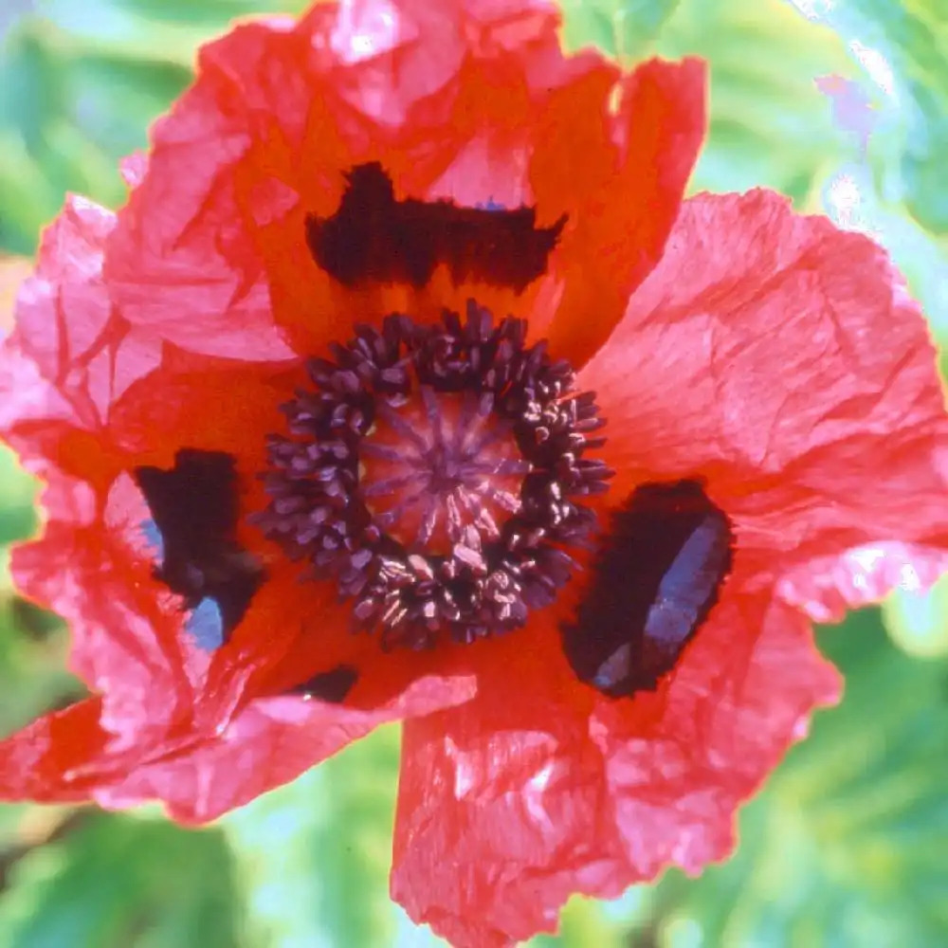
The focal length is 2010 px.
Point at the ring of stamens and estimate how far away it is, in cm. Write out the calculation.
Position in the image: (436, 475)
Edge pixels: (294, 557), (590, 392)
Apparent size = sqrt((590 - 294)^2 + (557 - 392)^2) = 339 px
Physical size ≈ 4.4 cm
Depth = focal length * physical size / apparent size = 2010 * 4.4 / 339 = 26.1 cm
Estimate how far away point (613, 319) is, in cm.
24.6
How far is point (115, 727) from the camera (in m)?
0.226
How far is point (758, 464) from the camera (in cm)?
24.0
